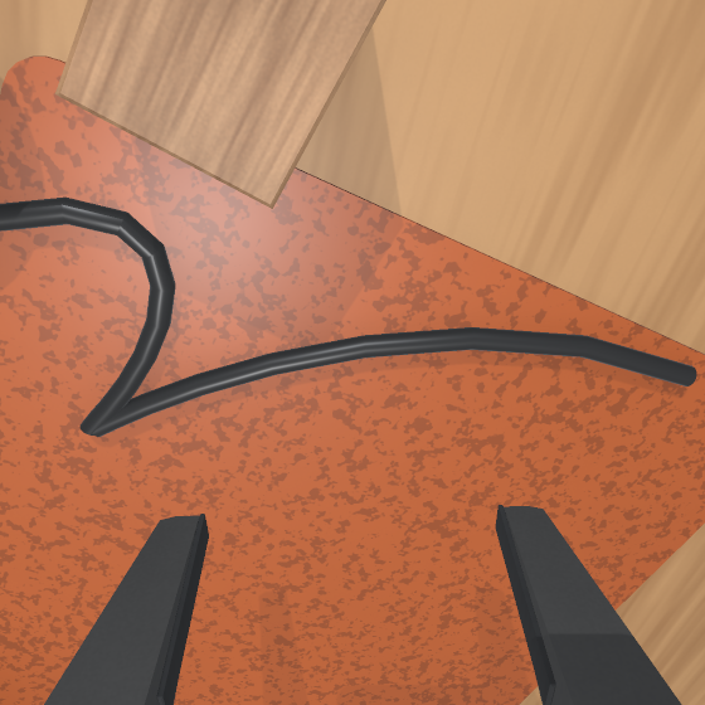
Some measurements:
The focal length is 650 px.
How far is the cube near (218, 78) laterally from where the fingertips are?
2.3 cm left
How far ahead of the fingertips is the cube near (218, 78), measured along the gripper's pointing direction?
about 2.1 cm
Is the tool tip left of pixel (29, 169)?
no
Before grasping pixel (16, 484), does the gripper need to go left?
yes
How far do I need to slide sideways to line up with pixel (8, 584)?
12.2 cm left
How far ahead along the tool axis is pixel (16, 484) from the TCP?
about 5.7 cm
